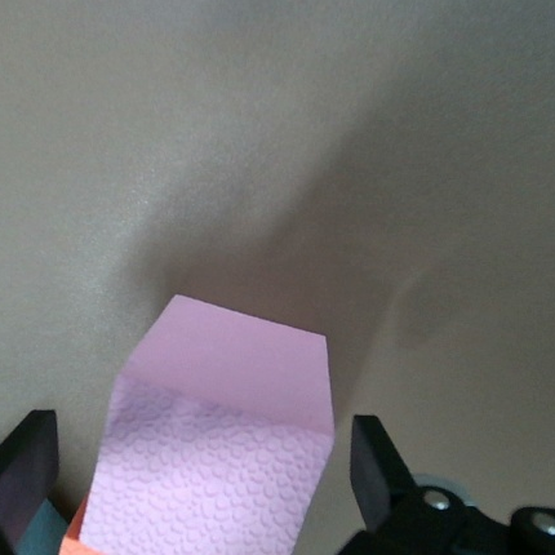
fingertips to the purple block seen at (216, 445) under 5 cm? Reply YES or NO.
YES.
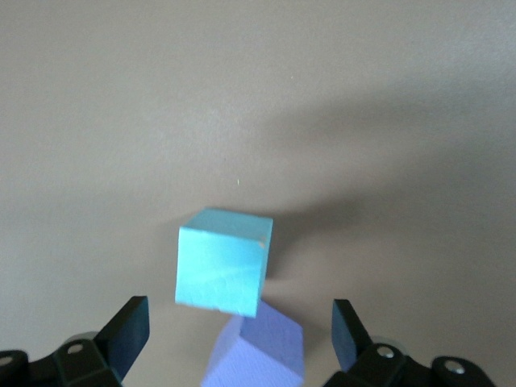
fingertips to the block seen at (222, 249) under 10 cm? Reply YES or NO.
YES.
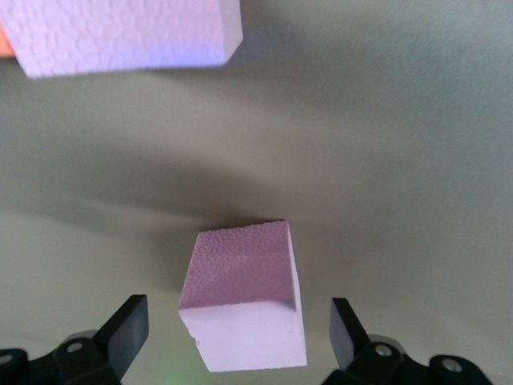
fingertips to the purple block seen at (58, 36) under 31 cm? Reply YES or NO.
YES.
